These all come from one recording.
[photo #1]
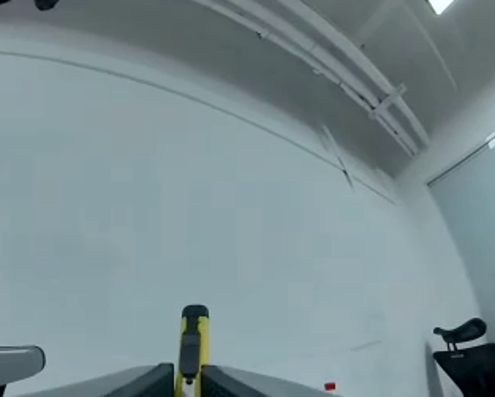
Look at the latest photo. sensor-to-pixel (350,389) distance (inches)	26
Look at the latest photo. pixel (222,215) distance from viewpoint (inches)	30
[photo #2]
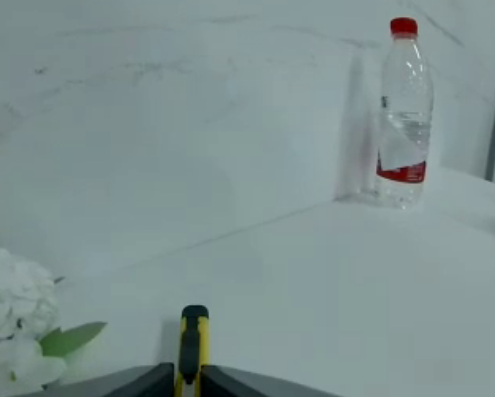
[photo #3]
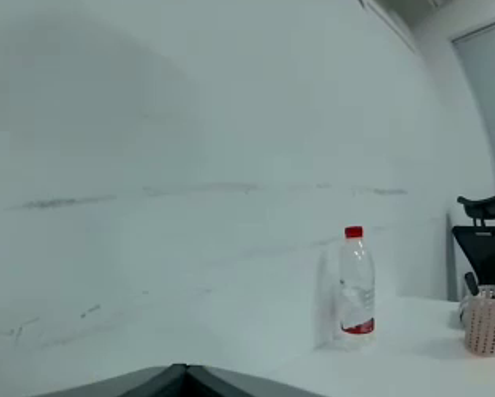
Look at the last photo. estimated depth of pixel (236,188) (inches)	15
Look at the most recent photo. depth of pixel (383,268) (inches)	24
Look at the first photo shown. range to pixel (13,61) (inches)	25
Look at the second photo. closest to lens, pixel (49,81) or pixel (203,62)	pixel (49,81)
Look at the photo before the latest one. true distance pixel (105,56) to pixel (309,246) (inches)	10
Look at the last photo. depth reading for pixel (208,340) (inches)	11
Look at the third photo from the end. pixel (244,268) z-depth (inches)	27
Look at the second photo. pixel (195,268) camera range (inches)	8
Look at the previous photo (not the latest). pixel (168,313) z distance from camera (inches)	6
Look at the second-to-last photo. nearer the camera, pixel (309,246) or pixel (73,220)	pixel (73,220)
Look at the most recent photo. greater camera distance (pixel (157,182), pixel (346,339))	pixel (346,339)
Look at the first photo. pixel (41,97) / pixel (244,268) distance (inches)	35
